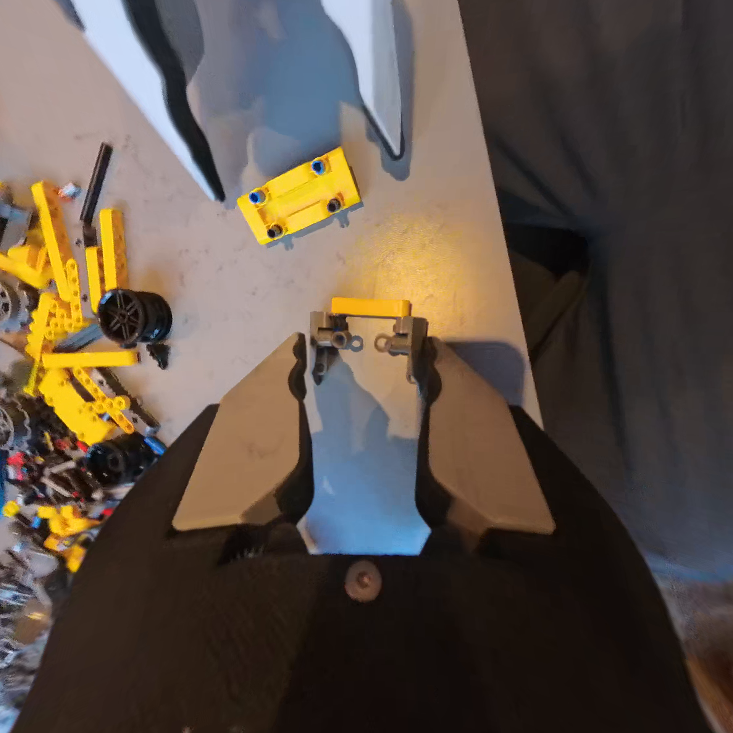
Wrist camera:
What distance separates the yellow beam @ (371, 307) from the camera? around 14.9 centimetres
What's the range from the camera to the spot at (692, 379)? around 20.0 centimetres
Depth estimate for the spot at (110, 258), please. around 18.0 centimetres
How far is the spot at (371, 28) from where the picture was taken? around 9.8 centimetres
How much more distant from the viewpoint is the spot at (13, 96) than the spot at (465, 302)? around 4.1 centimetres
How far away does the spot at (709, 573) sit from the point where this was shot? around 22.8 centimetres
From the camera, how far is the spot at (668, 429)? around 20.7 centimetres
